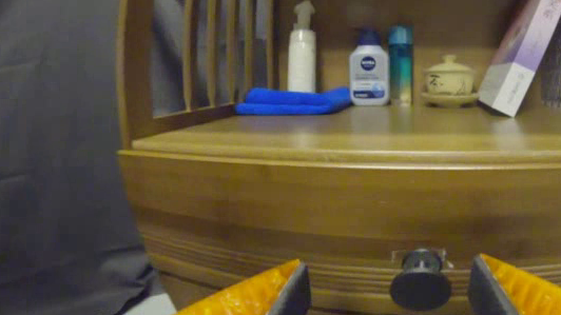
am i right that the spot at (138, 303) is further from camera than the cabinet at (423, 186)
Yes
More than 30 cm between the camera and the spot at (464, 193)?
No
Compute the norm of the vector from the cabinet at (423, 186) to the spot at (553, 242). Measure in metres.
0.104 m
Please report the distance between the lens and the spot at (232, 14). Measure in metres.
0.440 m
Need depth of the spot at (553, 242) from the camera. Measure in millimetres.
163 mm
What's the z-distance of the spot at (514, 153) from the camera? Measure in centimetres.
17.1 cm
